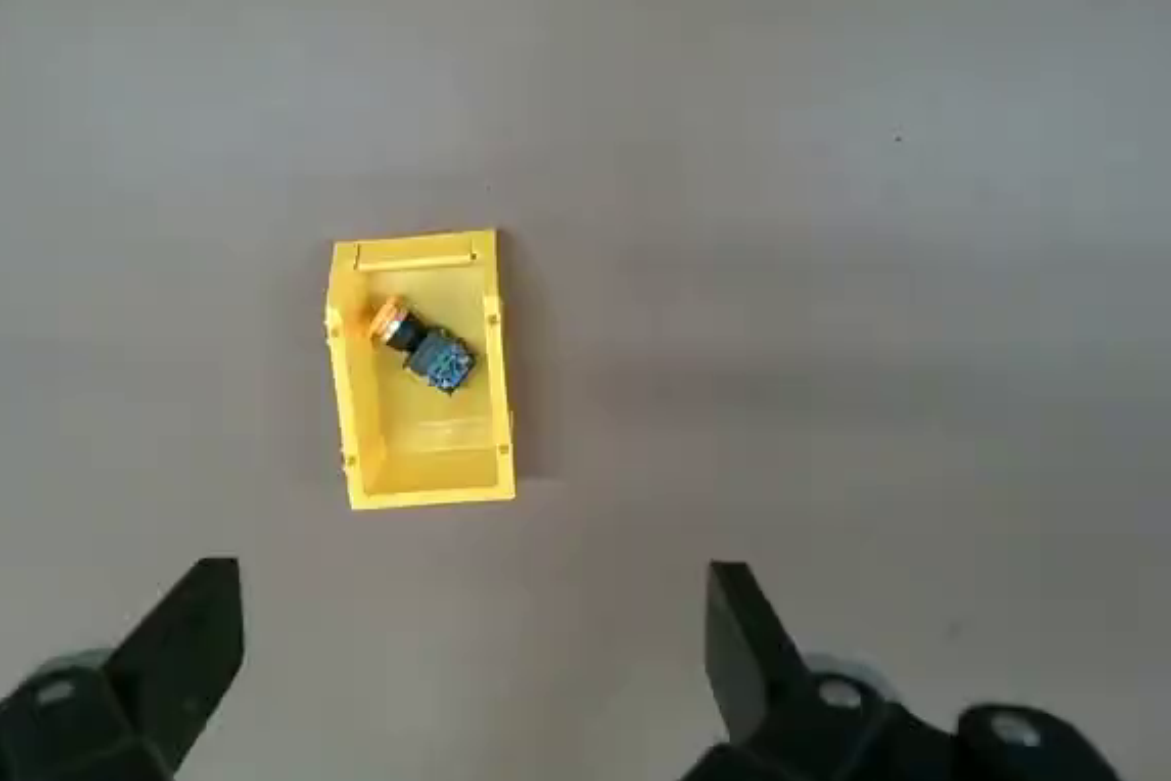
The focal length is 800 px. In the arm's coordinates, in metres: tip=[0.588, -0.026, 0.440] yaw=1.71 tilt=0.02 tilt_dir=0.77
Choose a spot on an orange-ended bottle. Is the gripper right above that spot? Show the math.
Orange-ended bottle: pixel (426, 346)
Spot straight below the gripper: (511, 298)
Offset right in the image ≈ -0.061 m
Offset up in the image ≈ -0.031 m
Image right, in the arm's axes = (cos(yaw), sin(yaw)) = (cos(1.71), sin(1.71)) = (-0.139, 0.990)
Image up, in the arm's axes = (-sin(yaw), cos(yaw)) = (-0.990, -0.139)
Move = offset right * image right + offset up * image up = -0.061 * (-0.139, 0.990) + (-0.031) * (-0.990, -0.139) = (0.039, -0.056) m
Target = tip + move = (0.588, -0.026) + (0.039, -0.056) = (0.627, -0.082) m
Distance to move = sqrt(0.039^2 + (-0.056)^2) = 0.068 m
Lined up (within 0.02 m)? 0.068 >= 0.02, so no
